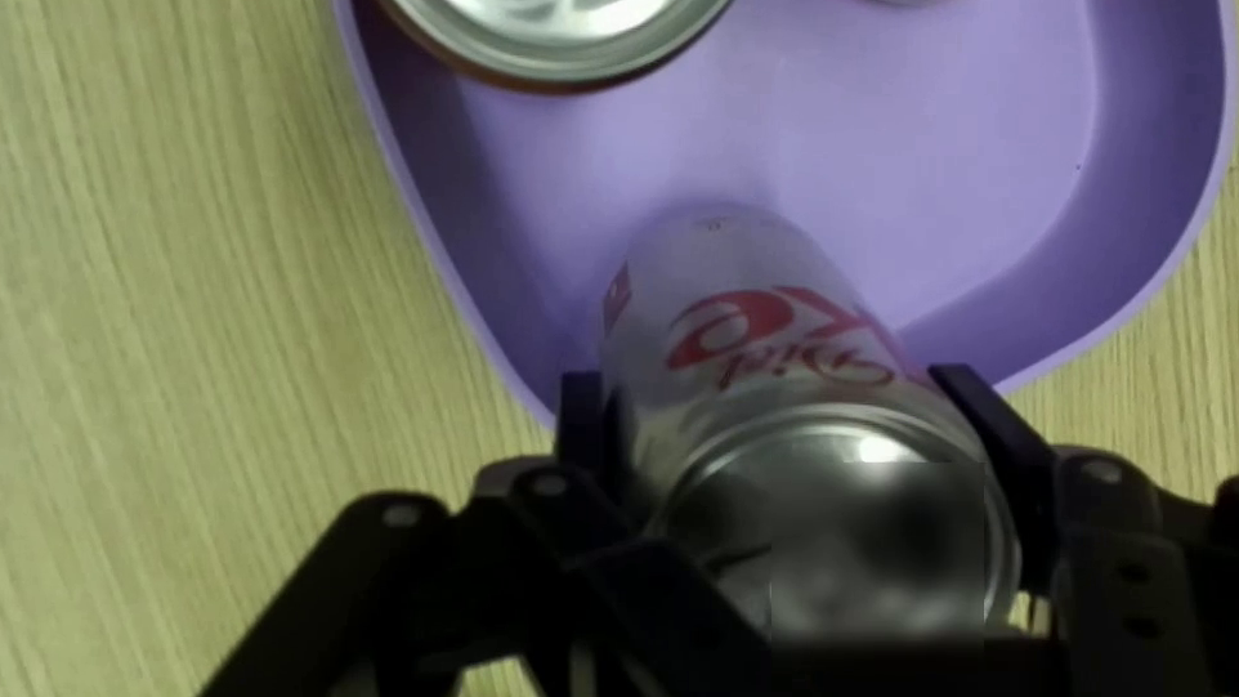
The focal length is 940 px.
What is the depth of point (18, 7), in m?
0.209
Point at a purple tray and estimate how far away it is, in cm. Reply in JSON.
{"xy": [983, 135], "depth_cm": 24.1}
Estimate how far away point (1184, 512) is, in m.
0.126
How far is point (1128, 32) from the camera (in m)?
0.232
